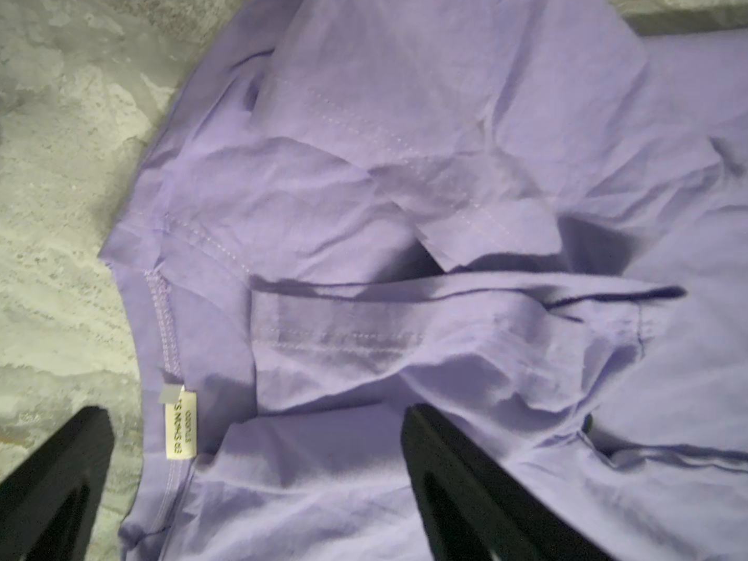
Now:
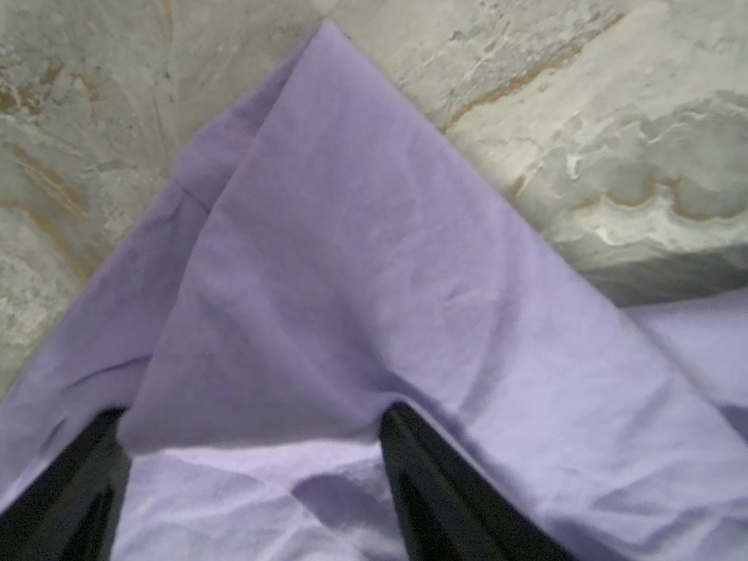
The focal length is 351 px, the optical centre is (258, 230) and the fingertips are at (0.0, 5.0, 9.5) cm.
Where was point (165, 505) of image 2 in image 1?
[282, 174]
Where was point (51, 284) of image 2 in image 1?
out of view
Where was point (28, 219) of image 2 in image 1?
out of view
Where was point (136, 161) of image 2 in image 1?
out of view
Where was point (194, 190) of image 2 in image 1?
out of view
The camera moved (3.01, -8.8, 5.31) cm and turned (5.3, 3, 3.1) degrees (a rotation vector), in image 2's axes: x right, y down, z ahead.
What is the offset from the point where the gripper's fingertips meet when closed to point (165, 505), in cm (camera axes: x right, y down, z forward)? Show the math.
Same point in image 1: (282, 174)
Lens distortion: small
With the camera's turn undone = (282, 174) rotated by (-5.3, -3, -3.1) degrees = (261, 206)
Shift in y = 206 - 505 = -299 px
Pixels from centre = 206 - 230 = -24 px
Depth = (focal length * move down - pixels from centre * move ahead) / shift = (351 * (-8.8) - (-24) * 5.31) / (-299) = (-3088.8 - (-127.44)) / (-299) = -2961.36 / (-299) = 9.9 cm
Right of the camera ~ -2.6 cm
Down from the camera ~ 7.3 cm
From the fingertips = (right, down, depth) - fingertips = (-2.6, 7.3, 9.9) - (0.0, 5.0, 9.5) = (-2.6, 2.3, 0.4) cm
Would closing now pinch that exact spot? no
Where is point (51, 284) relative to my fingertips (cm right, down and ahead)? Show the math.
Same point in image 1: out of view, so can't triangulate
Estimated depth ~ 9.7 cm
Right of the camera = (x - centre x) * depth / focal length = (51 - 258) * 9.7 / 351 = -5.7 cm
Down from the camera = (y - centre y) * depth / focal length = (284 - 230) * 9.7 / 351 = 1.5 cm
From the fingertips = (right, down, depth) - fingertips = (-5.7, 1.5, 9.7) - (0.0, 5.0, 9.5) = (-5.7, -3.5, 0.2) cm
Would closing now pinch that exact spot? no
